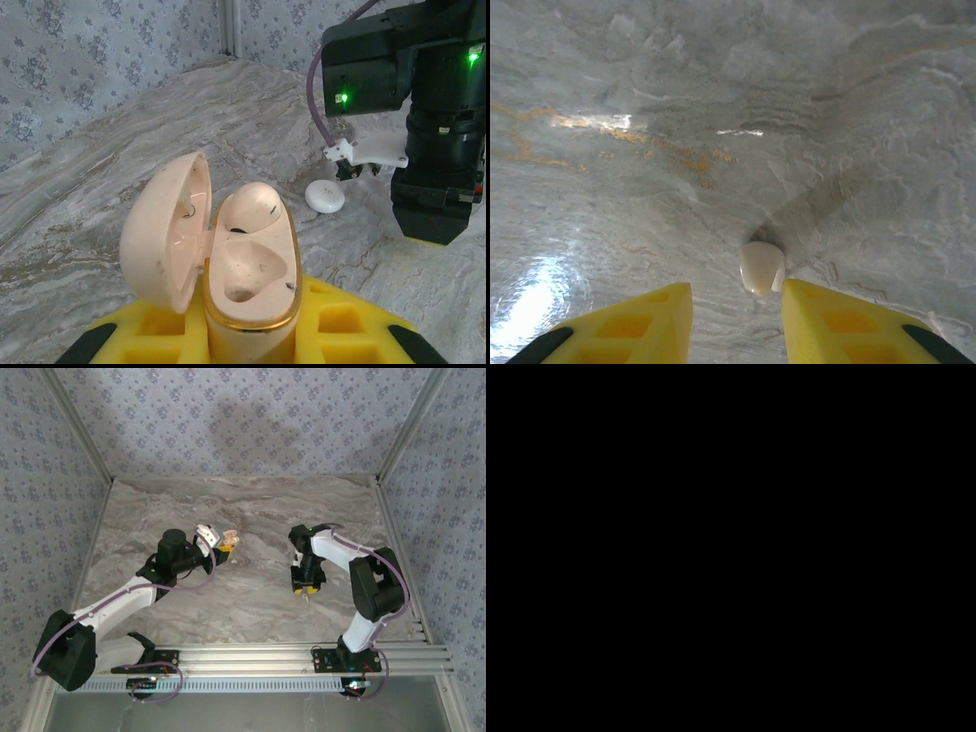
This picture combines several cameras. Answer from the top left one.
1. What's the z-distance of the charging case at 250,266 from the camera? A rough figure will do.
0.07 m
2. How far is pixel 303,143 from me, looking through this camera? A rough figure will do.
0.48 m
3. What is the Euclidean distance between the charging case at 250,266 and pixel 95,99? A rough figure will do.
0.59 m
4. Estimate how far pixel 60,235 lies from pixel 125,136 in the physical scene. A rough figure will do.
0.20 m
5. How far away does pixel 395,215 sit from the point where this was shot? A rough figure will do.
0.28 m
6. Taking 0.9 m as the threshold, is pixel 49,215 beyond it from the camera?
no
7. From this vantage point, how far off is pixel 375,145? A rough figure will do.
0.30 m
